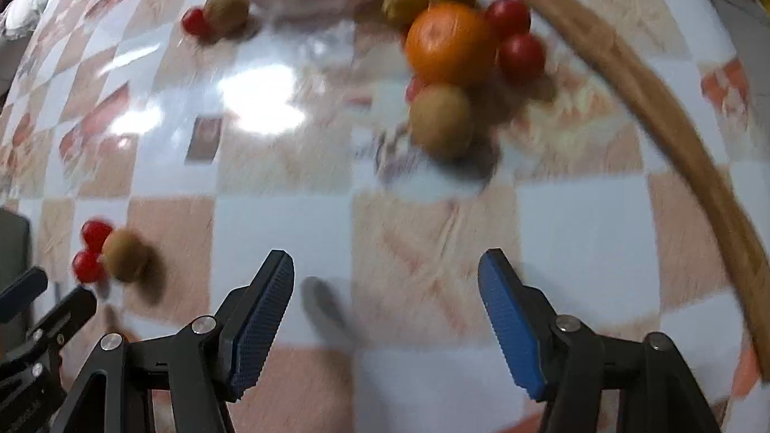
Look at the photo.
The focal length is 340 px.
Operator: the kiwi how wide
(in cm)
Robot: 2.5 cm
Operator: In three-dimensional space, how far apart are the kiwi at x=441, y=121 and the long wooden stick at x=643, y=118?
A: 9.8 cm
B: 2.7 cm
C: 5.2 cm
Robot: A
